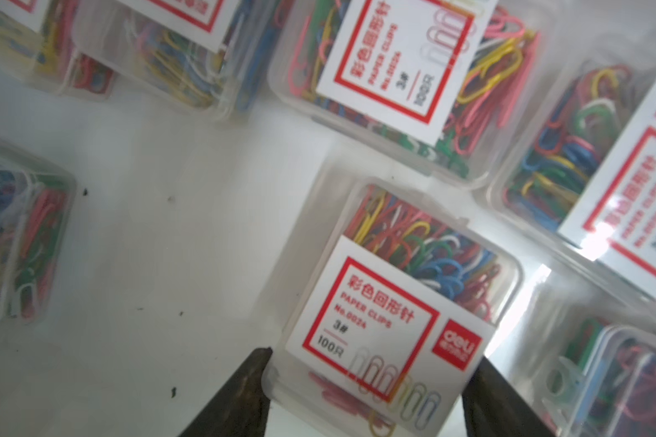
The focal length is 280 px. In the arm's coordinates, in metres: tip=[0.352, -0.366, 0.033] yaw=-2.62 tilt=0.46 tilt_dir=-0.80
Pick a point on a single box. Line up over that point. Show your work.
Single box: pixel (400, 301)
Where the gripper would land: (365, 363)
Error right in the picture ≈ 0.011 m
Error up in the picture ≈ 0.026 m
Picture right, in the arm's axes = (cos(yaw), sin(yaw)) = (cos(-2.62), sin(-2.62)) = (-0.867, -0.498)
Picture up, in the arm's axes = (-sin(yaw), cos(yaw)) = (0.498, -0.867)
Move = error right * picture right + error up * picture up = 0.011 * (-0.867, -0.498) + 0.026 * (0.498, -0.867) = (0.003, -0.028) m
Goal = tip + move = (0.352, -0.366) + (0.003, -0.028) = (0.355, -0.394) m
Length of the move = sqrt(0.003^2 + (-0.028)^2) = 0.028 m
Lined up to begin with (within 0.02 m)? 0.028 >= 0.02, so no
